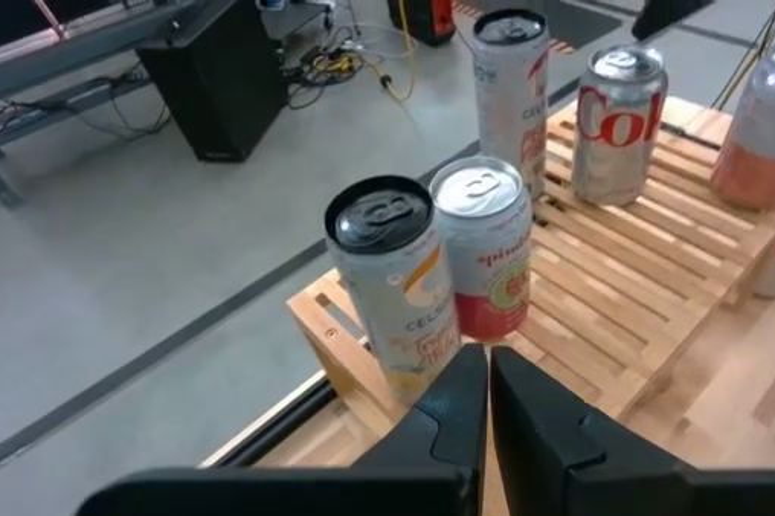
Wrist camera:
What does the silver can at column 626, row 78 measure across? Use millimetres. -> 60 mm
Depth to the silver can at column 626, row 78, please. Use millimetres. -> 356 mm
